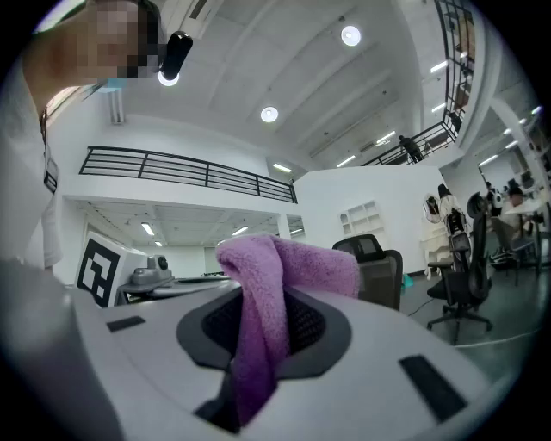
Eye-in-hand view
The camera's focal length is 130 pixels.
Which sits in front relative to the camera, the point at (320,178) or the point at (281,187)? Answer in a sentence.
In the comparison between the point at (320,178) and the point at (281,187), the closer to the camera is the point at (320,178).

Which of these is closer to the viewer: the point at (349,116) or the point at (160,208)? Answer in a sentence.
Between the point at (349,116) and the point at (160,208), the lens is nearest to the point at (160,208).

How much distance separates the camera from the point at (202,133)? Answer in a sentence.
The point at (202,133) has a depth from the camera of 3.33 m.

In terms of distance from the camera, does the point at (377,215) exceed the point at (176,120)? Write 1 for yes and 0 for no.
0

